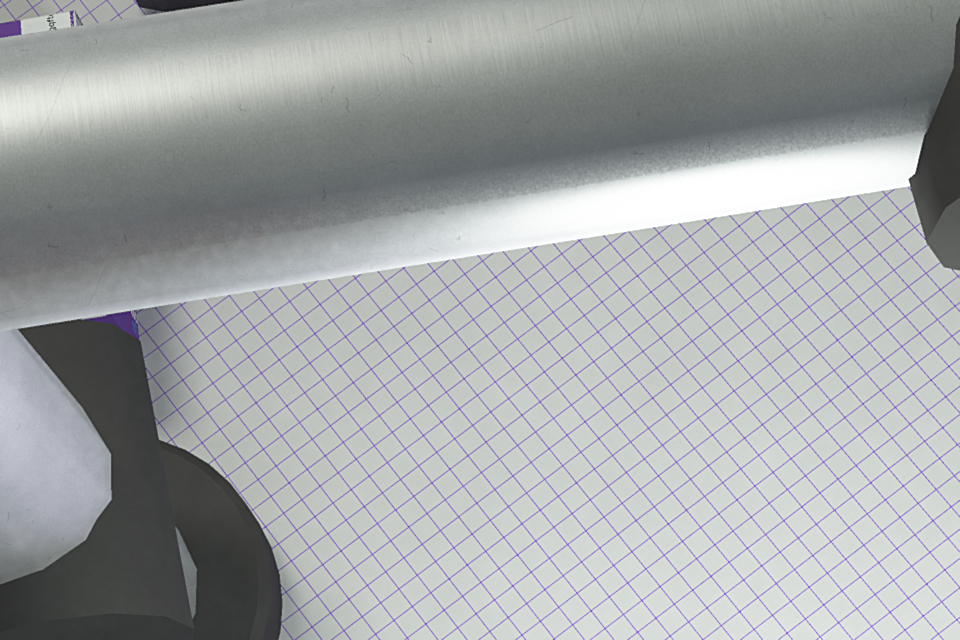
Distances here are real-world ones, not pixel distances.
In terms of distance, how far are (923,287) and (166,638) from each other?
360 millimetres

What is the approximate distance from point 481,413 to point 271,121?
46.3 cm

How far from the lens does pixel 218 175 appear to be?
827 mm

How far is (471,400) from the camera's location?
4.198 ft

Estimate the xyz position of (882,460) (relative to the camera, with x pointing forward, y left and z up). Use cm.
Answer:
(125.0, -16.3, -5.7)

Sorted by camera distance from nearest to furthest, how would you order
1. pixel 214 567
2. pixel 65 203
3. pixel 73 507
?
pixel 65 203 → pixel 73 507 → pixel 214 567

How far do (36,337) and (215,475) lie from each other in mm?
162

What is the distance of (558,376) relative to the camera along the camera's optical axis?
1.279 m

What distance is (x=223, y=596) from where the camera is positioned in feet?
4.025

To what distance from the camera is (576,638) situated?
4.067ft

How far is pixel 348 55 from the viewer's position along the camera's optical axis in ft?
2.731

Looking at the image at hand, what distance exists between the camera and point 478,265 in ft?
4.265

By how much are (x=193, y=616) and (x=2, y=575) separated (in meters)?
0.174

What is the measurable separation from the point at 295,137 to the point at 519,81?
62 mm

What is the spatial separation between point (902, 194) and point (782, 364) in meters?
0.090

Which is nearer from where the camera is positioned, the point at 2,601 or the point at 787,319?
the point at 2,601

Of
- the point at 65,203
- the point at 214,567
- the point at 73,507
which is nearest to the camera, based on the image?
the point at 65,203

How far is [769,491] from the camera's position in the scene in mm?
1251

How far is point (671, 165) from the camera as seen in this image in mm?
841

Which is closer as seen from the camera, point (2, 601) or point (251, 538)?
point (2, 601)

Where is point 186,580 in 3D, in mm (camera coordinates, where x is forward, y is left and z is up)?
(1212, 115, -102)

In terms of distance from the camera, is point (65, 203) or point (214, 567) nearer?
point (65, 203)

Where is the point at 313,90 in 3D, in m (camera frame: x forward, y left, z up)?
(0.828, 0.045, 0.062)
